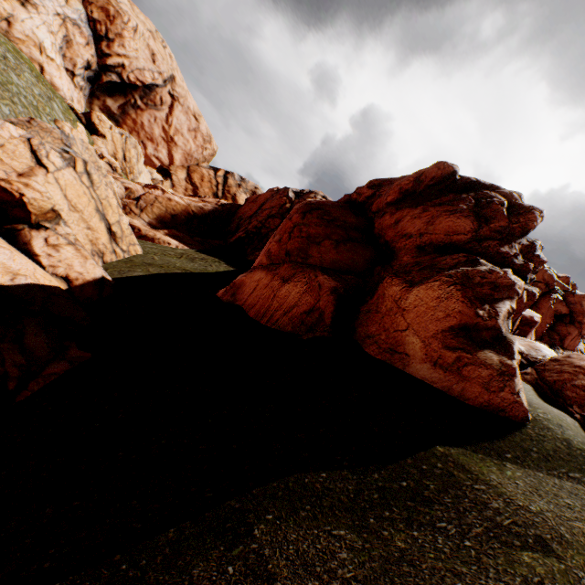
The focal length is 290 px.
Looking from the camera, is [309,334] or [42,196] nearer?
[309,334]

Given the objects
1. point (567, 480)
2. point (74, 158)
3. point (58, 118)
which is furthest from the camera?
point (58, 118)

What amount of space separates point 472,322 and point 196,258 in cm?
2063

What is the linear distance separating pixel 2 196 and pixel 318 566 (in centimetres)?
1745

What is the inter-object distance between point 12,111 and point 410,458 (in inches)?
1430

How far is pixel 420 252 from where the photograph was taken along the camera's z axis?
948 cm

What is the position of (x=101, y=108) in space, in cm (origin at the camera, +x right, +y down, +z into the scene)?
(-3009, -2908, 4619)

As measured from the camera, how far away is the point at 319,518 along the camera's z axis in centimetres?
353

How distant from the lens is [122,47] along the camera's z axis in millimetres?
41875

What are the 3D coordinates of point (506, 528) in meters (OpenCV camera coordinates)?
(2.28, 2.51, 3.11)

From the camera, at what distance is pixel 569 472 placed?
4164mm

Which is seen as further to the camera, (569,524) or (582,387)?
(582,387)

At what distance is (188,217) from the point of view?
3225cm

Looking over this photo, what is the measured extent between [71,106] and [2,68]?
38.2 feet

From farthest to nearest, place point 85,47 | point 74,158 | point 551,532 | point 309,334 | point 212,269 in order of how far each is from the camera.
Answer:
point 85,47 > point 212,269 > point 74,158 > point 309,334 > point 551,532

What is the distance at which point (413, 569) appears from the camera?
2.78 metres

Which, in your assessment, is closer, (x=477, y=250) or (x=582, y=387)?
(x=582, y=387)

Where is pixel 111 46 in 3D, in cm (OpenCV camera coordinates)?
(-2554, -3485, 4138)

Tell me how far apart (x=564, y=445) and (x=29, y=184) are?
19.9 m

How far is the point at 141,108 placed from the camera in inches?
1934

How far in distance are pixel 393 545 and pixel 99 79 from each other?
59610 mm

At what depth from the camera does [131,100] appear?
4784 cm

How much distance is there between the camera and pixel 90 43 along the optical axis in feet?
131
